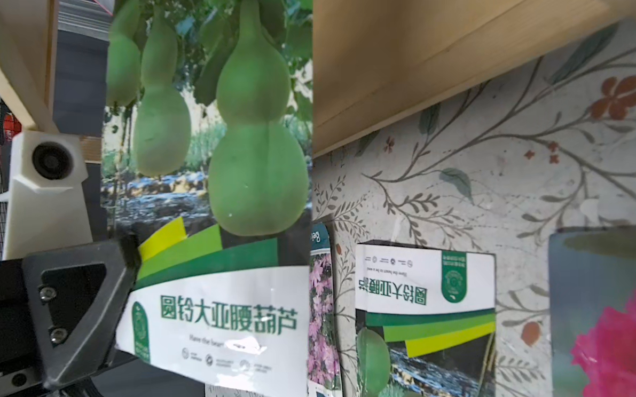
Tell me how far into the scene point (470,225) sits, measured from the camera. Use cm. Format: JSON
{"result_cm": 19.0}
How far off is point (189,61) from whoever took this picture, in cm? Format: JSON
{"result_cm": 15.4}
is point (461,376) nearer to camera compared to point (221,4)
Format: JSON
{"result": false}
